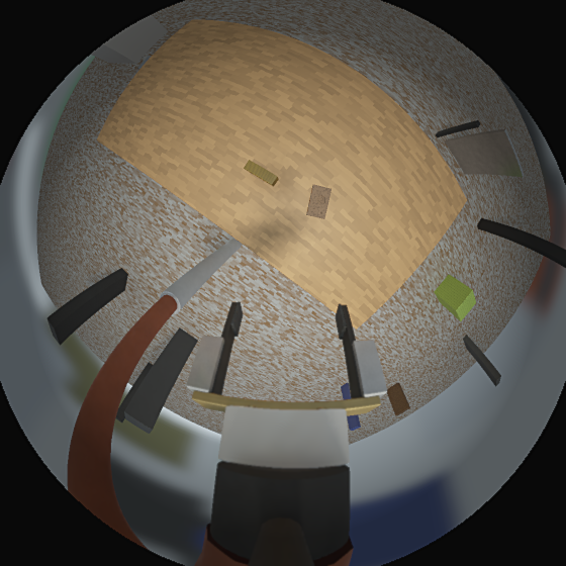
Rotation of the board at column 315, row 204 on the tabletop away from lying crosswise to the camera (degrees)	79 degrees
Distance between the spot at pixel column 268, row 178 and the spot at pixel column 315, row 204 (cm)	13 cm
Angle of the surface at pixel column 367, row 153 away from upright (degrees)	90 degrees
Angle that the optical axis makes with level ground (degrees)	66 degrees
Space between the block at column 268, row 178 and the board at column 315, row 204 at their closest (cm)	9 cm
